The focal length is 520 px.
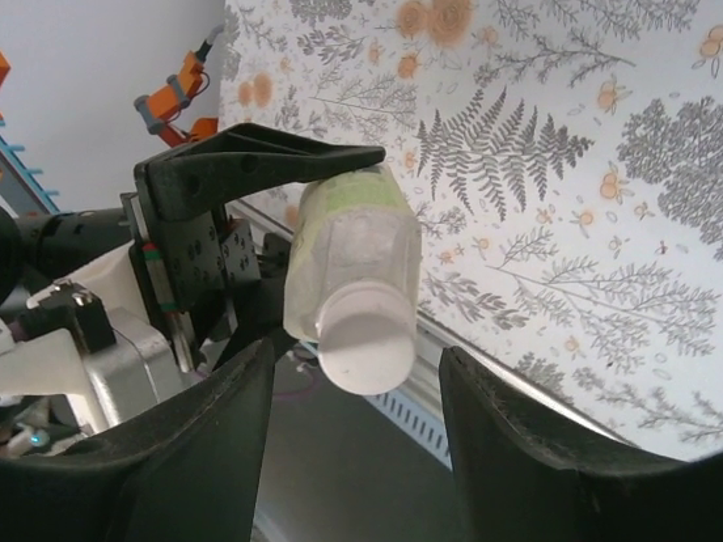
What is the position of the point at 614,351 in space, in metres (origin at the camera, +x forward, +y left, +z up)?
(0.365, -0.181, -0.058)

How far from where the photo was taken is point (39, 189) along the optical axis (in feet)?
2.165

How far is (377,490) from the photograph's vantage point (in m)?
0.587

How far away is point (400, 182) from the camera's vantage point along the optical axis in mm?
490

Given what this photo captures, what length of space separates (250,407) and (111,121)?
27.16 inches

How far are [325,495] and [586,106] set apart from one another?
553 mm

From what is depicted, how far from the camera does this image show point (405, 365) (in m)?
0.150

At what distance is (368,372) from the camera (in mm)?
151

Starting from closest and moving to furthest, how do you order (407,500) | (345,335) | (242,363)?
(242,363), (345,335), (407,500)

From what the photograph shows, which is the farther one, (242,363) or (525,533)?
(242,363)

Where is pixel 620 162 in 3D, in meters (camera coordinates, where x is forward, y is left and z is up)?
(0.344, -0.173, 0.072)

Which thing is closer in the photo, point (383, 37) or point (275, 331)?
point (275, 331)

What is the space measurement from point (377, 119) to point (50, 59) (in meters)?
0.418

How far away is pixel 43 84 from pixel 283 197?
12.44 inches

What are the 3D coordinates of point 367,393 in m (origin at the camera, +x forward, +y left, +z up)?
(0.153, -0.002, -0.037)

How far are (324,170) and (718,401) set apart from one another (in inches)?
11.27

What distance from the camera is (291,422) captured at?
2.306 feet

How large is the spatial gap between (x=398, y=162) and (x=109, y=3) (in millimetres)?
438

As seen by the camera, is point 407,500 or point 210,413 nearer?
point 210,413

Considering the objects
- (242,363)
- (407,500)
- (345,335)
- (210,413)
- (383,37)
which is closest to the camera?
(210,413)

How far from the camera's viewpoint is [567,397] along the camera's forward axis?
396 millimetres

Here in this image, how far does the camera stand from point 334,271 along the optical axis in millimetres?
172

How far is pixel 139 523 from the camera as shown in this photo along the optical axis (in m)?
0.059
